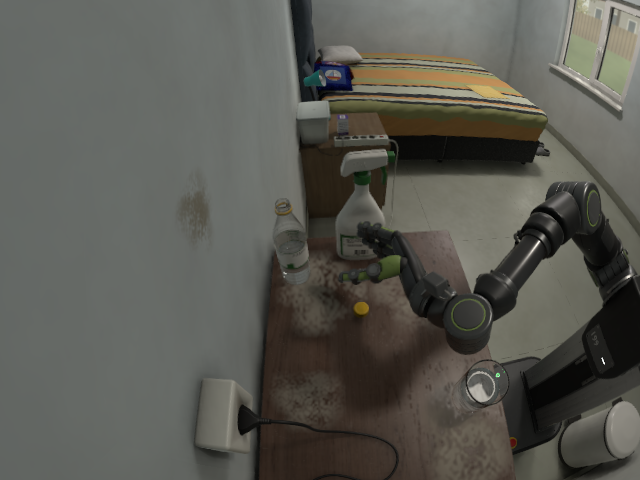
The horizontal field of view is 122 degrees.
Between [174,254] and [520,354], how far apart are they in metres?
1.618

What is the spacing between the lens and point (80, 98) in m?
0.133

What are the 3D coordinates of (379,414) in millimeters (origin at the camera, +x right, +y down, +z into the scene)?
(104, 304, 456)

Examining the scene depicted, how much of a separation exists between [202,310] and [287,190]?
32.66 inches

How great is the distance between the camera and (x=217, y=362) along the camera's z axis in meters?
0.345

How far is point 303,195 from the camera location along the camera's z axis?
5.925ft

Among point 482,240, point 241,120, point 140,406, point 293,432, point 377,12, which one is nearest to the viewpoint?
point 140,406

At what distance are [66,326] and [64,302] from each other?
0.046 ft

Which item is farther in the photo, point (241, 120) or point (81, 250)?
point (241, 120)

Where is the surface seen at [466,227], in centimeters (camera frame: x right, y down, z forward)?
(97.9, -8.4, 184.3)

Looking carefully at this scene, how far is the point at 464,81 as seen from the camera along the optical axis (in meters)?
2.332

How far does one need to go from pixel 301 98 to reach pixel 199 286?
71.78 inches

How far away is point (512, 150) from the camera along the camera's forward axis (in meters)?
2.181

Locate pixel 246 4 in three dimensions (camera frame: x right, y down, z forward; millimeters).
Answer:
(-164, -525, 511)

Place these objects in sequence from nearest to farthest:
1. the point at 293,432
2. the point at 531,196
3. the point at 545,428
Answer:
the point at 293,432 → the point at 545,428 → the point at 531,196

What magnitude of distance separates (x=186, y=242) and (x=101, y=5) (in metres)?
0.241

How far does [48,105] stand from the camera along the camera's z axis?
0.352 ft

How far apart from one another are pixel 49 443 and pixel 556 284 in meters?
2.143

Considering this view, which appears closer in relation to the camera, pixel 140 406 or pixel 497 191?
pixel 140 406

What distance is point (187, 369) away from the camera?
0.266 meters

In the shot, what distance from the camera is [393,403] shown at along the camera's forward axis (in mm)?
467

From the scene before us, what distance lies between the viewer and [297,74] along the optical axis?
1783 millimetres

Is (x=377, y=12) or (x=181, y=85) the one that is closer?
(x=181, y=85)
